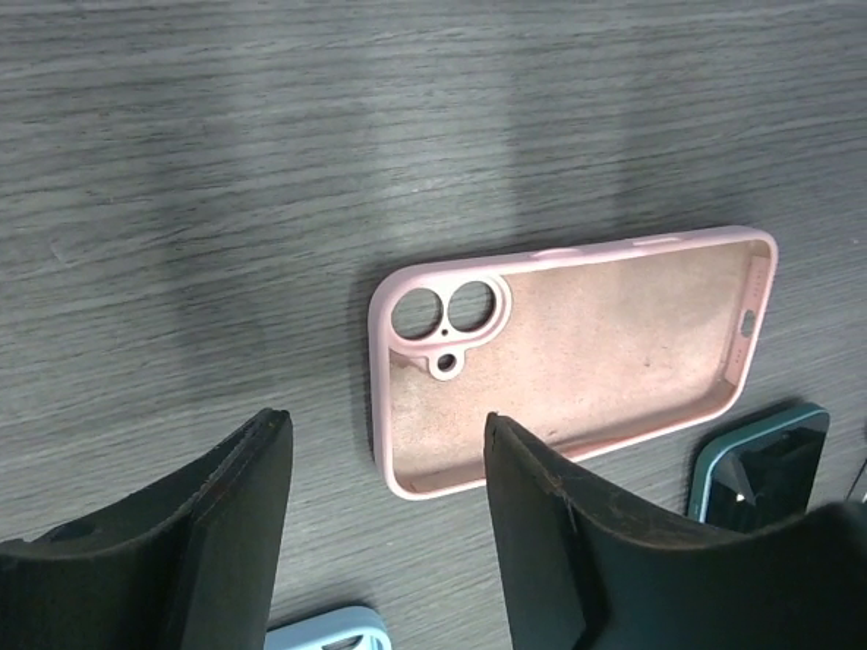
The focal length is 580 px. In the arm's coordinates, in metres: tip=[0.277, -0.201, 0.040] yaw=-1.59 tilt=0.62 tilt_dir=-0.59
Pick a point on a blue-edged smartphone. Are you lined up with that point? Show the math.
Blue-edged smartphone: at (754, 475)
Spot straight below the gripper: (354, 384)
Gap right in the picture ≈ 0.179 m
Gap up in the picture ≈ -0.068 m
Picture right, in the arm's axes = (cos(yaw), sin(yaw)) = (cos(-1.59), sin(-1.59)) = (-0.019, -1.000)
Picture up, in the arm's axes = (-sin(yaw), cos(yaw)) = (1.000, -0.019)
Move = gap right * picture right + gap up * picture up = 0.179 * (-0.019, -1.000) + (-0.068) * (1.000, -0.019) = (-0.071, -0.178) m
New position = tip + move = (0.277, -0.201) + (-0.071, -0.178) = (0.206, -0.379) m
Distance to move = sqrt((-0.071)^2 + (-0.178)^2) = 0.192 m
Lined up (within 0.02 m)? 0.192 >= 0.02, so no
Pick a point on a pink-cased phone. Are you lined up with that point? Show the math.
Pink-cased phone: at (614, 344)
Spot straight below the gripper: (354, 384)
Gap right in the picture ≈ 0.096 m
Gap up in the picture ≈ 0.001 m
Picture right, in the arm's axes = (cos(yaw), sin(yaw)) = (cos(-1.59), sin(-1.59)) = (-0.019, -1.000)
Picture up, in the arm's axes = (-sin(yaw), cos(yaw)) = (1.000, -0.019)
Move = gap right * picture right + gap up * picture up = 0.096 * (-0.019, -1.000) + 0.001 * (1.000, -0.019) = (-0.001, -0.096) m
New position = tip + move = (0.277, -0.201) + (-0.001, -0.096) = (0.276, -0.297) m
Distance to move = sqrt((-0.001)^2 + (-0.096)^2) = 0.096 m
Lined up (within 0.02 m)? 0.096 >= 0.02, so no
